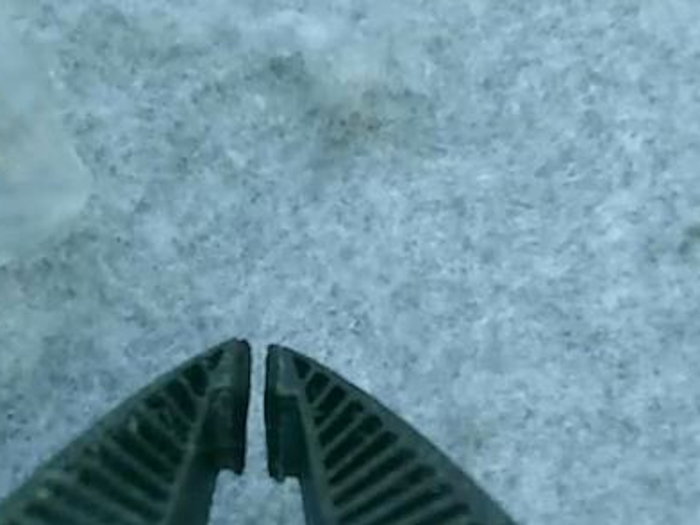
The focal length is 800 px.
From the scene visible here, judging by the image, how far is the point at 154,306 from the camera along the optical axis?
136 mm

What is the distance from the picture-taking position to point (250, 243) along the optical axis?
13.8cm

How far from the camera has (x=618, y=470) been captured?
13.9 cm

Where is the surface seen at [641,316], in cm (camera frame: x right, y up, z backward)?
(5.0, -0.9, -14.2)

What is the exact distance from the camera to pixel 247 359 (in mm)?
124

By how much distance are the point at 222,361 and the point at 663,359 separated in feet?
0.248

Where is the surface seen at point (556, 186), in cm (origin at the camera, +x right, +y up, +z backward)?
(3.6, 1.3, -14.2)

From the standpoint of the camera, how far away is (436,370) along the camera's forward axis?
138 mm

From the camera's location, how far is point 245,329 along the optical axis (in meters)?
0.137

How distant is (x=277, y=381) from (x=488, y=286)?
4.4 centimetres

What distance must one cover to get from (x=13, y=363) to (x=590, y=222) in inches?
3.99

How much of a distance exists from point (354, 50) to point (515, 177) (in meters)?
0.036

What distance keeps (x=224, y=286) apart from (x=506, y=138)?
56mm

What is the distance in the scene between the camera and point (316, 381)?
0.383 feet

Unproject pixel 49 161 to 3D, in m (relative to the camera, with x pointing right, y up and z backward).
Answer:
(-0.052, 0.017, -0.135)

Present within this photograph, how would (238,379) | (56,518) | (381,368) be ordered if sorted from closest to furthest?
1. (56,518)
2. (238,379)
3. (381,368)

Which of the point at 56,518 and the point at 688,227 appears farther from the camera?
the point at 688,227

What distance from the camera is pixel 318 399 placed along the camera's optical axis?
0.369ft

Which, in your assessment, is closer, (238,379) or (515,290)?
(238,379)

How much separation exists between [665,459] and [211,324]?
80 mm

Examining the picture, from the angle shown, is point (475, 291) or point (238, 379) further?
point (475, 291)

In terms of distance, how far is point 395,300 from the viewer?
13.9cm

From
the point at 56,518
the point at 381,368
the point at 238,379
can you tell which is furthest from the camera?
the point at 381,368
